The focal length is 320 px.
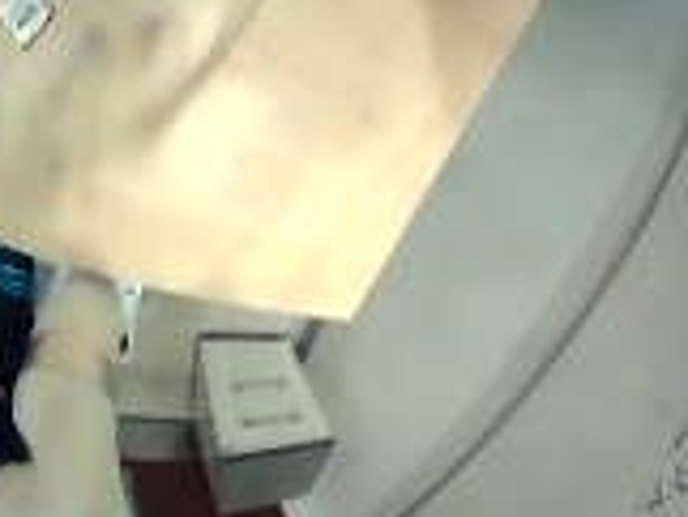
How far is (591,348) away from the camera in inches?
20.75

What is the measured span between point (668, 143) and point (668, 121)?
0.055 metres

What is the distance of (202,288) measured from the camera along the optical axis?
1.160 ft

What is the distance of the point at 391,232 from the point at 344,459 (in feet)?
3.371

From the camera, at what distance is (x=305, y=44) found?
259mm

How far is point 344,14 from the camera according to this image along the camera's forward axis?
0.830 feet

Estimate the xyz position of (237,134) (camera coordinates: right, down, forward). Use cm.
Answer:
(-10.2, -11.2, 28.4)

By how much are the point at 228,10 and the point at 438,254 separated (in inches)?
32.21

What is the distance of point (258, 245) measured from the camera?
13.92 inches

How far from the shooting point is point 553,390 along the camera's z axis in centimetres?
57.6

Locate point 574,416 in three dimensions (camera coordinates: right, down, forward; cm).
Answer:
(46.6, 35.1, 52.6)

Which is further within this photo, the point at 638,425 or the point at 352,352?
the point at 352,352

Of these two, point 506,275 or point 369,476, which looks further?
point 369,476

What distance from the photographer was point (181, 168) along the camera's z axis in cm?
28.0

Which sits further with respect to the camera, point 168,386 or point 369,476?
point 168,386

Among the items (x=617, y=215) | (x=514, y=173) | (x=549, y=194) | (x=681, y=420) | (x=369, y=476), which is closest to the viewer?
(x=681, y=420)

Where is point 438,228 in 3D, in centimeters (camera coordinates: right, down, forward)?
(28.2, -9.0, 93.6)

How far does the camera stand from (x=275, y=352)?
4.184 feet

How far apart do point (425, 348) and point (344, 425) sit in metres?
0.484

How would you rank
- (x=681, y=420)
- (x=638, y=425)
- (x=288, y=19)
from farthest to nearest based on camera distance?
(x=638, y=425) → (x=681, y=420) → (x=288, y=19)

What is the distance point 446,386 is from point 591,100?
0.855m

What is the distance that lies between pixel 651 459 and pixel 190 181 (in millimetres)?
863

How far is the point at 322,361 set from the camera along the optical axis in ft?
4.251
